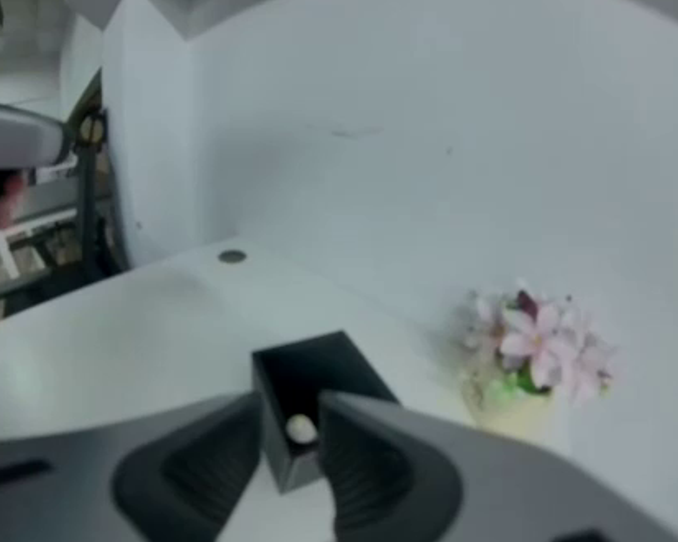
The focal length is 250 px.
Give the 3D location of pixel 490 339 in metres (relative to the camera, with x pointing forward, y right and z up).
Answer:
(0.251, 0.164, -0.070)

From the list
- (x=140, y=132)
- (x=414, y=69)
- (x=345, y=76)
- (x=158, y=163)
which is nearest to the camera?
(x=414, y=69)

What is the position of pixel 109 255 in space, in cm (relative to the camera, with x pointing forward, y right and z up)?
(76.4, -95.9, 7.4)

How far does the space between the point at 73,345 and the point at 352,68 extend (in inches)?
24.68

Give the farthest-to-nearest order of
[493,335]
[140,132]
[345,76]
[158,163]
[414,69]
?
1. [158,163]
2. [140,132]
3. [345,76]
4. [414,69]
5. [493,335]

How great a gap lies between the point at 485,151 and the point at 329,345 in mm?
320

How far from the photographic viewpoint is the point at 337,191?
45.0cm

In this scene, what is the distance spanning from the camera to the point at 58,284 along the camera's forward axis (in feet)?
1.904

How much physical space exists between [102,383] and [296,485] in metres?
0.271

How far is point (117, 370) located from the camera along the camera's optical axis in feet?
0.758

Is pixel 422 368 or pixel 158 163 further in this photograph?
pixel 158 163

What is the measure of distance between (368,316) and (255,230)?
361 mm

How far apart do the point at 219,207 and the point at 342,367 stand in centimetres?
63.1

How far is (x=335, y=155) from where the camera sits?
16.74 inches

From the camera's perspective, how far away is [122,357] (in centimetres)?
24.9

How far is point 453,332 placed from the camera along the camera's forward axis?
1.376 feet

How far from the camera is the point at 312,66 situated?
0.375 meters

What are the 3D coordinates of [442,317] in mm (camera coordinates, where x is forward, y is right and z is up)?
(423, 180, -79)

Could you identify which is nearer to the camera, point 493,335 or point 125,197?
point 493,335

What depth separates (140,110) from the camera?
1.575 feet

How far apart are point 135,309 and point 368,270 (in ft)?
1.410

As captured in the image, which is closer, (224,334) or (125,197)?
(224,334)

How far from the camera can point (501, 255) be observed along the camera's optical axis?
34.2 centimetres
